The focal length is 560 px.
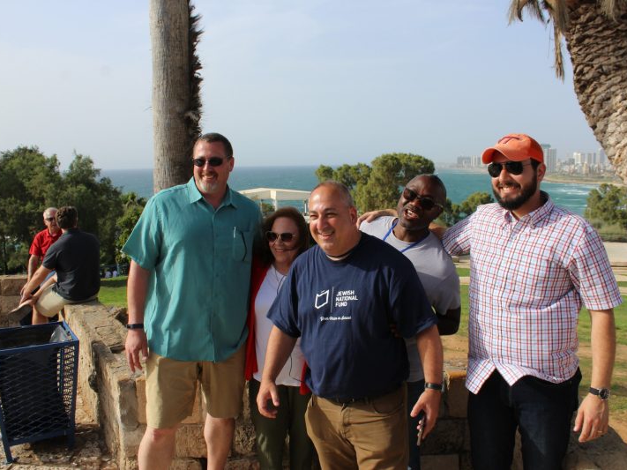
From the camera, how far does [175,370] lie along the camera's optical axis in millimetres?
3246

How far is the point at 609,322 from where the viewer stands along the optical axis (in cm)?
251

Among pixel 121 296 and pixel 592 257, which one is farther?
pixel 121 296

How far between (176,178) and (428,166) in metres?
44.3

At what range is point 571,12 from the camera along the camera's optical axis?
7165 millimetres

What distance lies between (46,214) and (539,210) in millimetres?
6745

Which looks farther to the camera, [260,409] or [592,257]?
[260,409]

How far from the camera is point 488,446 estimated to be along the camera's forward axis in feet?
9.28

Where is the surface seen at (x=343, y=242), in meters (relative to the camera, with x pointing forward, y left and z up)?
(2.63, -0.14, -0.03)

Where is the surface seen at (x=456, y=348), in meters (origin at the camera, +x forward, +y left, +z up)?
(9.85, -2.52, -2.01)

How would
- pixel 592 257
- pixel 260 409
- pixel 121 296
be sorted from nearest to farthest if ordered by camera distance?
1. pixel 592 257
2. pixel 260 409
3. pixel 121 296

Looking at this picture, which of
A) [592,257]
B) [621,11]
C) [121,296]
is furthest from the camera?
[121,296]

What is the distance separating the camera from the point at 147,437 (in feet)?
10.8

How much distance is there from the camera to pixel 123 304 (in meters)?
13.0

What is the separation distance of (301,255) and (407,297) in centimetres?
59

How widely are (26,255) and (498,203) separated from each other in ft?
126

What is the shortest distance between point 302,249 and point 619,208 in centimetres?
6552

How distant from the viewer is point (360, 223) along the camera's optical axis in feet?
11.3

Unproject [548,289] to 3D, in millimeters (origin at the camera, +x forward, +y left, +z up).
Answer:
(2616, -1104, -257)

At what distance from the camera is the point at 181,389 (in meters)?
3.26

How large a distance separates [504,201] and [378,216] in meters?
0.89

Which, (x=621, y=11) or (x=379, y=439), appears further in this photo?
(x=621, y=11)

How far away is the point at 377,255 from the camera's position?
263cm
